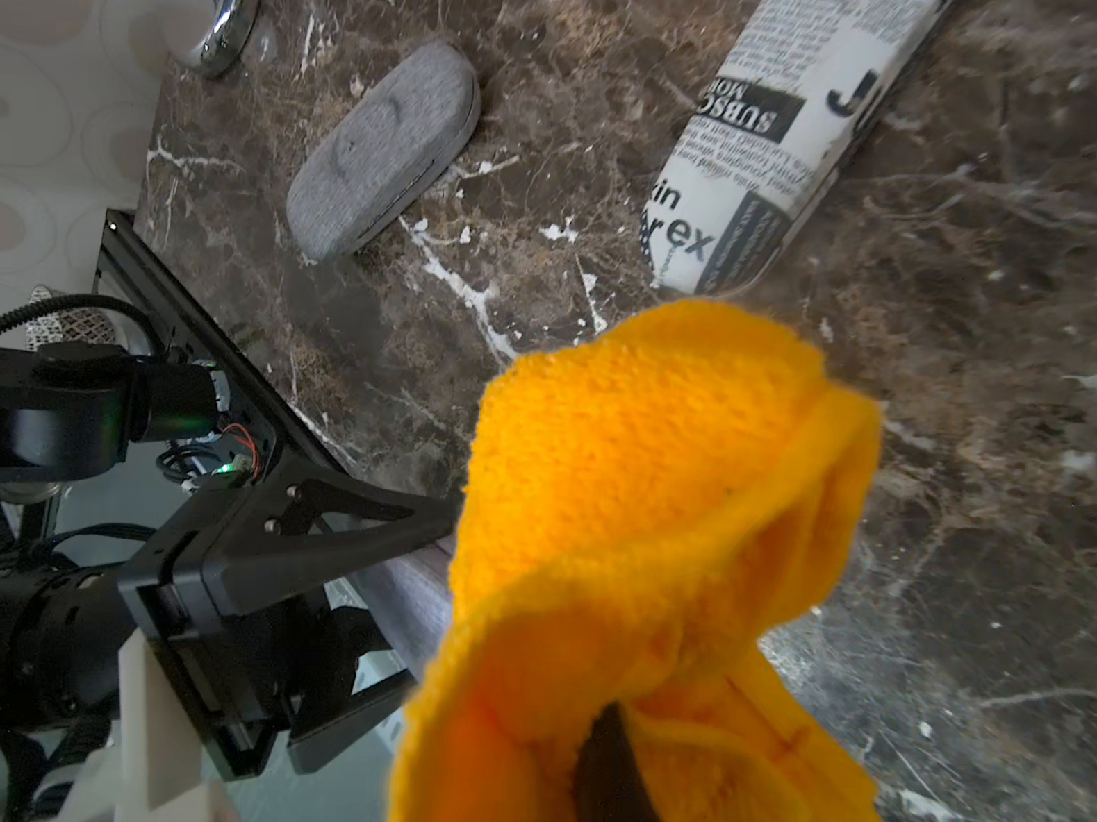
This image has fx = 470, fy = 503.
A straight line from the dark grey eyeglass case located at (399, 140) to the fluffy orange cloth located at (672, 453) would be 27 cm long.
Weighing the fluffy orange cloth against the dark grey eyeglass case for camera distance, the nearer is the fluffy orange cloth.
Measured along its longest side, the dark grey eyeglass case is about 16 cm.
